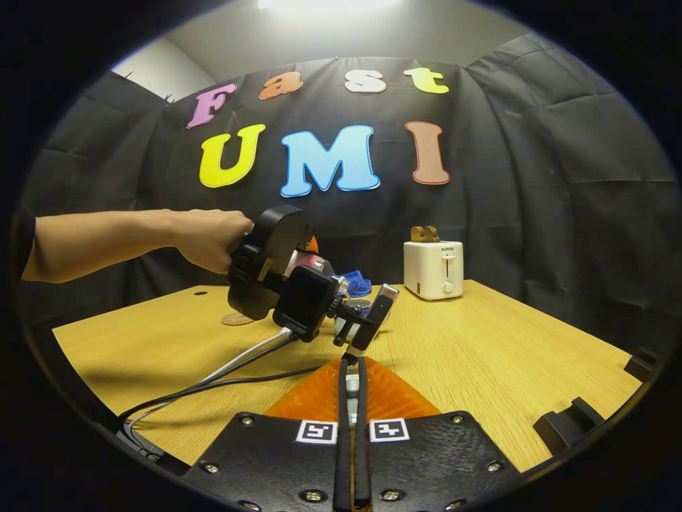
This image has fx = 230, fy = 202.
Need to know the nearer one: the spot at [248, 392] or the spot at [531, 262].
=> spot at [248, 392]
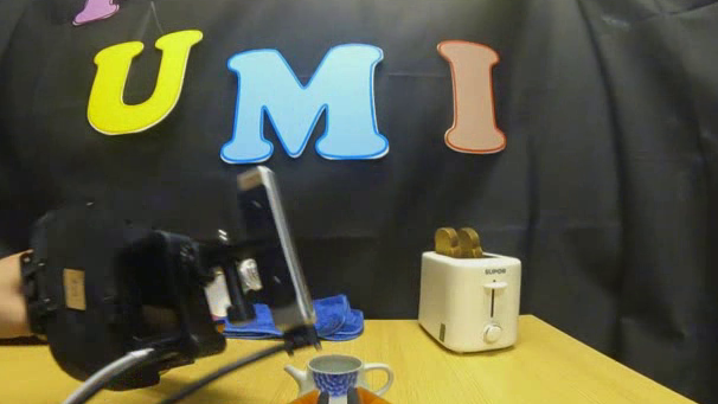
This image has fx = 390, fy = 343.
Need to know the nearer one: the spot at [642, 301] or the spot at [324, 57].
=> spot at [642, 301]
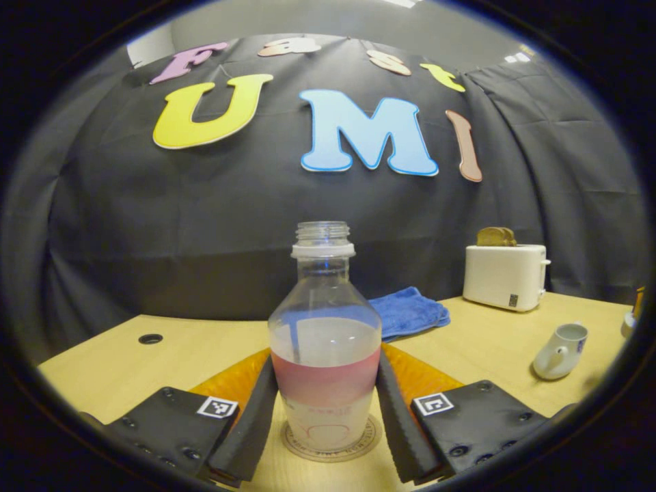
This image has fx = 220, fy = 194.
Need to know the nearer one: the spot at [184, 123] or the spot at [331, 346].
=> spot at [331, 346]
